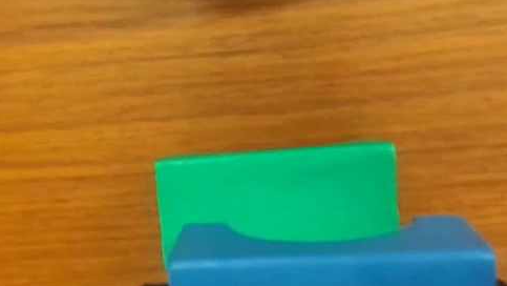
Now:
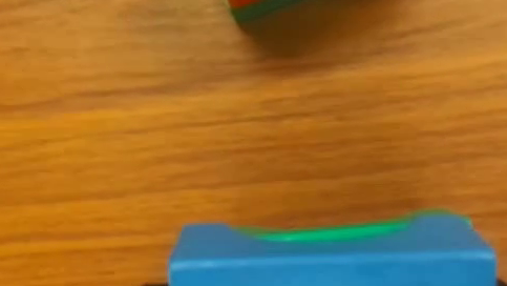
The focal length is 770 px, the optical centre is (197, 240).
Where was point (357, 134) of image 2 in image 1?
[301, 71]
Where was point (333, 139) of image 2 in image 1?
[278, 76]
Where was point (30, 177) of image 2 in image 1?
out of view
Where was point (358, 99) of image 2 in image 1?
[303, 38]
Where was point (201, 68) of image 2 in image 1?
[154, 4]
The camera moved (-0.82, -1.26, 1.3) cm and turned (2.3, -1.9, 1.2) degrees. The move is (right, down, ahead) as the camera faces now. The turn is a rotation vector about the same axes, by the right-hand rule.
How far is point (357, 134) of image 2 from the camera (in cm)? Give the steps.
Match in image 1: (301, 71)
Lens distortion: small
Without the rotation = (301, 71) rotated by (-2.3, 1.9, -1.2) degrees = (323, 100)
Disparity in x = 323 - 357 = -34 px
Pixels from centre = 323 - 197 = 126 px
Depth = (focal length * move right - pixels from centre * move ahead) / disparity = (770 * (-0.82) - 126 * 1.3) / (-34) = (-631.4 - 163.8) / (-34) = -795.2 / (-34) = 23.4 cm
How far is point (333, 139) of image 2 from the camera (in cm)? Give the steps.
Match in image 1: (278, 76)
Lens distortion: small
Without the rotation = (278, 76) rotated by (-2.3, 1.9, -1.2) degrees = (300, 106)
Disparity in x = 300 - 333 = -33 px
Pixels from centre = 300 - 197 = 103 px
Depth = (focal length * move right - pixels from centre * move ahead) / disparity = (770 * (-0.82) - 103 * 1.3) / (-33) = (-631.4 - 133.9) / (-33) = -765.3 / (-33) = 23.2 cm
